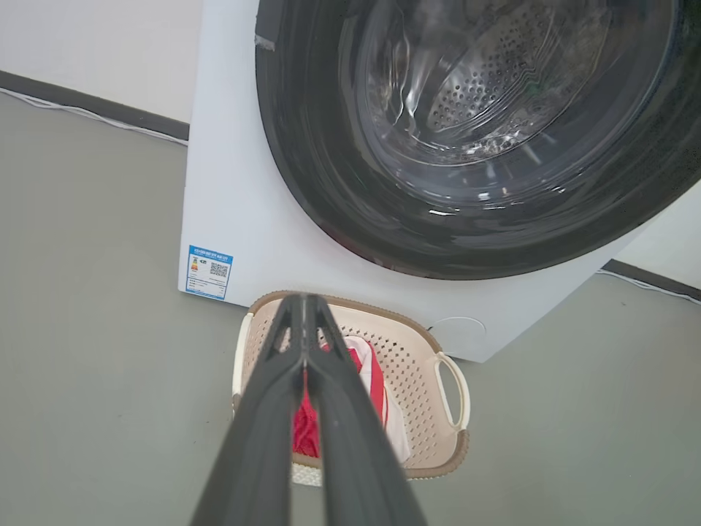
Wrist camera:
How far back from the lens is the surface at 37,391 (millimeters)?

Approximately 424 millimeters

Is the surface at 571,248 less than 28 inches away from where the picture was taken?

Yes

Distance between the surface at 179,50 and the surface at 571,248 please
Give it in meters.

Approximately 0.905 meters

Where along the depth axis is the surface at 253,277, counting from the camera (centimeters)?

Approximately 56.6 centimeters

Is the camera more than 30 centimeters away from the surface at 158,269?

Yes

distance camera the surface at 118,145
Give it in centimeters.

Approximately 81.3 centimeters

